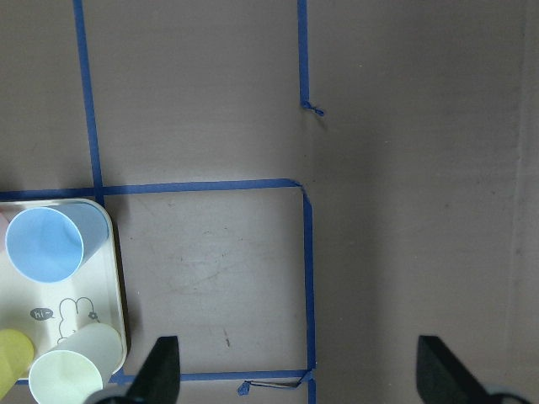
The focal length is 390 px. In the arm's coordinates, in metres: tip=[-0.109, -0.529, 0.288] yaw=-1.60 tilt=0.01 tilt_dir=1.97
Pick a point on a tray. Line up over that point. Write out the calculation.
Tray: at (76, 303)
Where the gripper would land: (286, 223)
Gap right in the picture ≈ -0.257 m
Gap up in the picture ≈ -0.096 m
Picture right, in the arm's axes = (cos(yaw), sin(yaw)) = (cos(-1.60), sin(-1.60)) = (-0.029, -1.000)
Picture up, in the arm's axes = (-sin(yaw), cos(yaw)) = (1.000, -0.029)
Move = gap right · picture right + gap up · picture up = -0.257 · (-0.029, -1.000) + (-0.096) · (1.000, -0.029) = (-0.089, 0.260) m
Goal = tip + move = (-0.109, -0.529) + (-0.089, 0.260) = (-0.198, -0.269) m
Distance to move = √((-0.089)² + 0.260²) = 0.275 m
Already lined up (within 0.02 m)? 0.275 ≥ 0.02, so no
